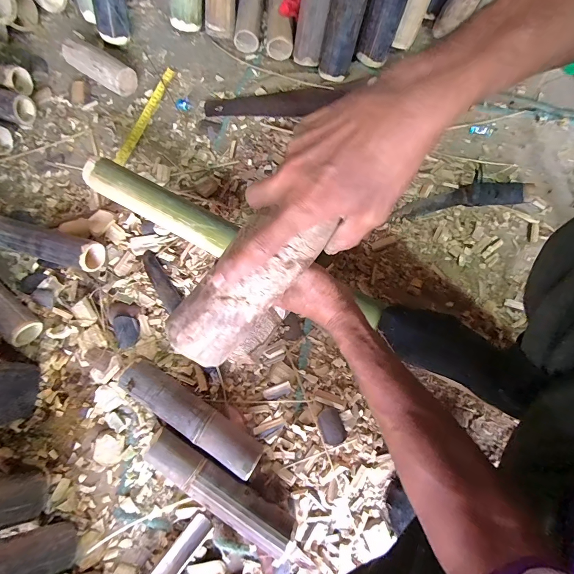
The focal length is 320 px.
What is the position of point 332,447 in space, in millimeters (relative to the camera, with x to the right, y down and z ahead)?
(77, 270, 543)

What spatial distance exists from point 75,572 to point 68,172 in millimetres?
713

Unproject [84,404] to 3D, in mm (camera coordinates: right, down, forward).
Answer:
(-359, 208, 572)

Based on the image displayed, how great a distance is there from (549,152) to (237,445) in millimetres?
827

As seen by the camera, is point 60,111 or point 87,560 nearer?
point 87,560

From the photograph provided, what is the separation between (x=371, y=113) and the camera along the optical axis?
0.680ft

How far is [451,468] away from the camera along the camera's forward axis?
0.900ft

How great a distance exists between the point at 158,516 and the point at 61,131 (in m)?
0.771

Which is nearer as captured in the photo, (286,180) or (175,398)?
(286,180)

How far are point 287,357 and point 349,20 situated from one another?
0.641m

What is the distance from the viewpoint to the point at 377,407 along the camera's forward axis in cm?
31.3

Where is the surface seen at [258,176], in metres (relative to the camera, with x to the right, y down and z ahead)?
(-0.059, -0.228, 0.667)

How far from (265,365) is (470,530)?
385 millimetres

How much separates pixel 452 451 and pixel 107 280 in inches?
23.59

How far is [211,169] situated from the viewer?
0.666 meters

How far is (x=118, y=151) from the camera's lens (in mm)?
679

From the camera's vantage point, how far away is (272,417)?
0.559 m

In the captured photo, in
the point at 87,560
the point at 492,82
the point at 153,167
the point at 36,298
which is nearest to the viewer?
the point at 492,82

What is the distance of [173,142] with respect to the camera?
0.686 meters

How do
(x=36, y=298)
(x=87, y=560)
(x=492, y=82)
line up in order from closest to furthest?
1. (x=492, y=82)
2. (x=87, y=560)
3. (x=36, y=298)

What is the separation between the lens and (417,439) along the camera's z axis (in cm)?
28.9

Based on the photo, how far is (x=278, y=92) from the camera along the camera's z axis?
0.700m
